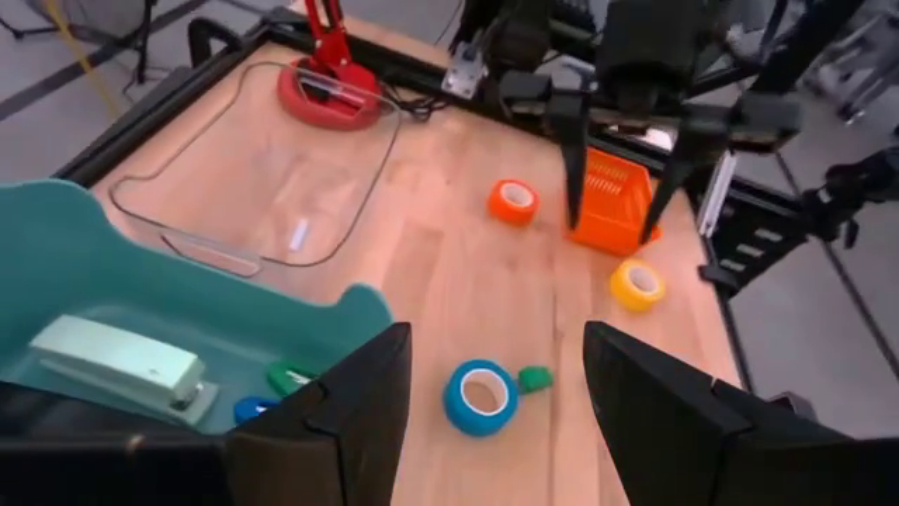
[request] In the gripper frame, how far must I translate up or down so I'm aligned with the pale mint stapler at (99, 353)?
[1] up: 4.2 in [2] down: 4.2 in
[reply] [2] down: 4.2 in
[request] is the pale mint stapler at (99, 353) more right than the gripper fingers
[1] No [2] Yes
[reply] [1] No
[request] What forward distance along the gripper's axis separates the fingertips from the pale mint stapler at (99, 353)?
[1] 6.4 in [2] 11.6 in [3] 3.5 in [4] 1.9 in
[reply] [1] 6.4 in
